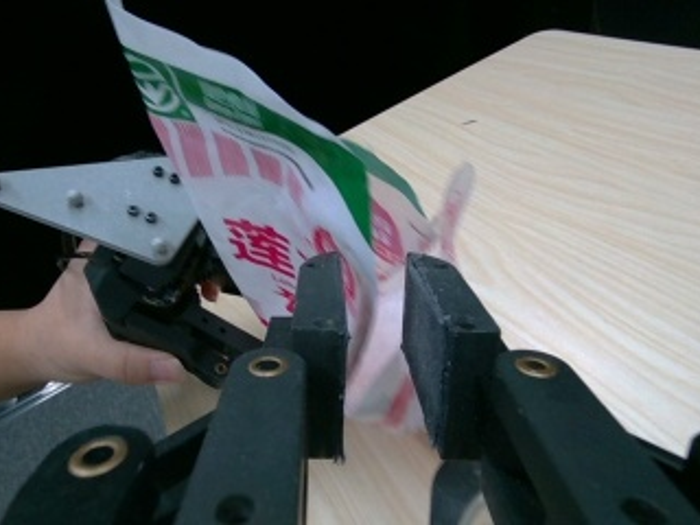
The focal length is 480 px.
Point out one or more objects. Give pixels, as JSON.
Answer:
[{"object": "bag", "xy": [285, 206]}]

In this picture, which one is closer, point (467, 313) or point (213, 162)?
point (467, 313)

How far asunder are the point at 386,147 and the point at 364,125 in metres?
0.066

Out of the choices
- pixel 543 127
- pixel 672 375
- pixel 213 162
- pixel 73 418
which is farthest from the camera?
pixel 73 418

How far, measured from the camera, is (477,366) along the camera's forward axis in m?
0.078

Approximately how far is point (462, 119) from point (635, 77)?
0.553 ft

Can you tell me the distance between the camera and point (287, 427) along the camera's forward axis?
58 millimetres

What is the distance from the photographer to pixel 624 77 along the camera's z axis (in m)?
0.484

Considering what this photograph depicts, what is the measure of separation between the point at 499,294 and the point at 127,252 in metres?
0.240

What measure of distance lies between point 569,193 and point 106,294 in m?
0.337

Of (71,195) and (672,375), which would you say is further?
(672,375)

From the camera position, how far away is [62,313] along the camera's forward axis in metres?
0.237

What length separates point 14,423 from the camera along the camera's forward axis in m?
1.182

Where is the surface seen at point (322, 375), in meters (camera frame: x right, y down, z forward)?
(-0.004, 0.018, 0.075)

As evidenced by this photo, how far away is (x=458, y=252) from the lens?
1.194ft

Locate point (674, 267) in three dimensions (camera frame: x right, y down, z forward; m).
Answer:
(0.203, 0.003, 0.304)

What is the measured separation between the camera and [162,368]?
22.4cm

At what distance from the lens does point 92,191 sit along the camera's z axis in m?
0.170
